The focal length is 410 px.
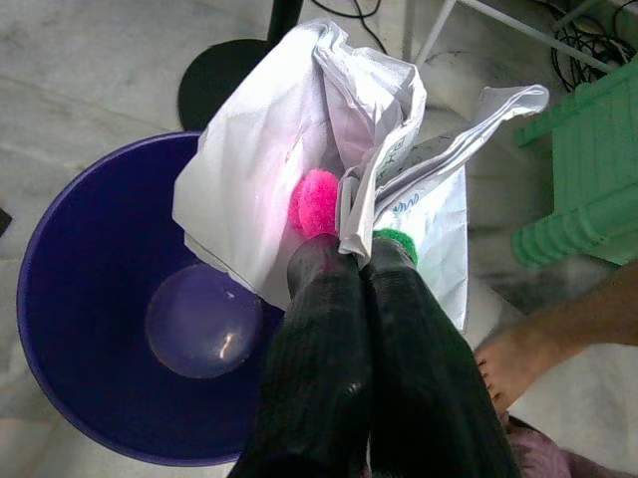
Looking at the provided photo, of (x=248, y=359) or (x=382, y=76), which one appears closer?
(x=382, y=76)

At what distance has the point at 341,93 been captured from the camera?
128mm

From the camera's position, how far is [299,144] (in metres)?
0.131

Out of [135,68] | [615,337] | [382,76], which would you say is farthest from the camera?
[135,68]

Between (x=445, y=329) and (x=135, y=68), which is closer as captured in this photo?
(x=445, y=329)

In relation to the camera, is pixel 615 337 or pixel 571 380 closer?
pixel 615 337

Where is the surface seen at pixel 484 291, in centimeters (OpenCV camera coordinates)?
(30.3, 10.4, 72.7)

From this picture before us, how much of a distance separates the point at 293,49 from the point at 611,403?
0.904m

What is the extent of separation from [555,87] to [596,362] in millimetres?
633

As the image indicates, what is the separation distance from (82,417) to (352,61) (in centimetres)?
26.7

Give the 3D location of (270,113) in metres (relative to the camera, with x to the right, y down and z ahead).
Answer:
(-0.015, -0.039, 0.130)

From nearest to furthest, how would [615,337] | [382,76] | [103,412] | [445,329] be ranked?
1. [445,329]
2. [382,76]
3. [103,412]
4. [615,337]

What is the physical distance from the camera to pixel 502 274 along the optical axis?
0.754m

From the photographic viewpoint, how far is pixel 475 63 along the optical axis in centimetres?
91.2

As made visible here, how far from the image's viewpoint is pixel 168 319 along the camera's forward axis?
562 mm

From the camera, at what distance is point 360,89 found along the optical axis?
126 mm

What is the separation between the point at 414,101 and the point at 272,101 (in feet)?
0.146

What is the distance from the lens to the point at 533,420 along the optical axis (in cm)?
68.3

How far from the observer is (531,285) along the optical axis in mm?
765

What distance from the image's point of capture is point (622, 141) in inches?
25.19

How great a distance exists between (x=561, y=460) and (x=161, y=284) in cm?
61.2

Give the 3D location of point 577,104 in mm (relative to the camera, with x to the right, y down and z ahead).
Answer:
(489, -244, 752)

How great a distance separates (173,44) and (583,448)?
1.006 meters
